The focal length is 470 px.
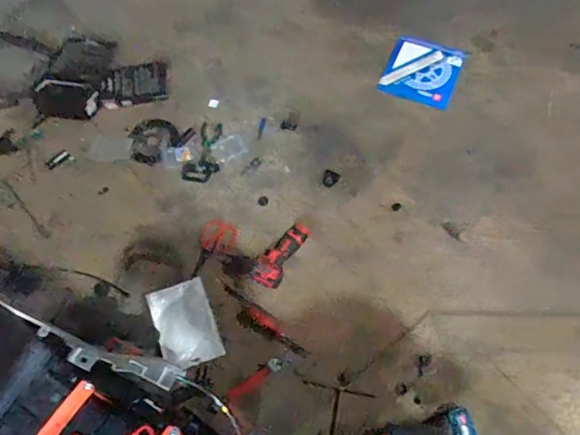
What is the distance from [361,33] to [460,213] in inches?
25.71

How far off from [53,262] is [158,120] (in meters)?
0.537

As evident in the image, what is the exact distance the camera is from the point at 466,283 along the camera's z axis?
134.1cm

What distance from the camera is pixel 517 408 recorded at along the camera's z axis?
1.133 meters

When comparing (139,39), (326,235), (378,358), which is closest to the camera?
(378,358)

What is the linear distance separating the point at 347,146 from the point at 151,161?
0.589m

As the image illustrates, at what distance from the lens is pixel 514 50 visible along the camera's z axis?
131.1 centimetres

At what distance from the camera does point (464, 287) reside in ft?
4.354

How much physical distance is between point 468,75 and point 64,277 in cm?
133.0

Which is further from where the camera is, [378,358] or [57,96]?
[57,96]

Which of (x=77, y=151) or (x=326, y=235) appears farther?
(x=77, y=151)

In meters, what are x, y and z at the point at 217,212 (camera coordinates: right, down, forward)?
(-0.220, -0.016, 1.405)

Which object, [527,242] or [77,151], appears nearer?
[527,242]

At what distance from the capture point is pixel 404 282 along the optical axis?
1.279 meters

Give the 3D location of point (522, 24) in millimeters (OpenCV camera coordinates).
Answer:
(605, -502, 1215)

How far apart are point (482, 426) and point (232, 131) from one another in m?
1.063

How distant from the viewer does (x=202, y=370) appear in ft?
3.755

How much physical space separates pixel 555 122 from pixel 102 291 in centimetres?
144.3

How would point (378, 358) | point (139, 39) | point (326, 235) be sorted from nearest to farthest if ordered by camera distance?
point (378, 358) < point (326, 235) < point (139, 39)

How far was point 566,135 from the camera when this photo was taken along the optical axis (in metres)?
1.455

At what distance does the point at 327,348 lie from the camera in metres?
1.207

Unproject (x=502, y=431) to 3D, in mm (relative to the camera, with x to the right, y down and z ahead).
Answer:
(506, 511, 1111)

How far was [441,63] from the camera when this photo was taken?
5.035 ft
